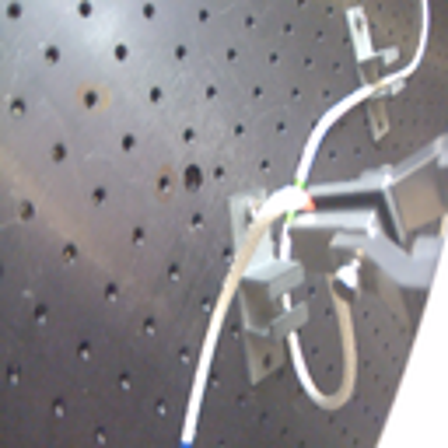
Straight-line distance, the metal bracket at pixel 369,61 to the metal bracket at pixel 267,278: 182 mm.
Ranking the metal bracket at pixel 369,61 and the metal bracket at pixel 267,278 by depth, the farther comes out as the metal bracket at pixel 369,61.
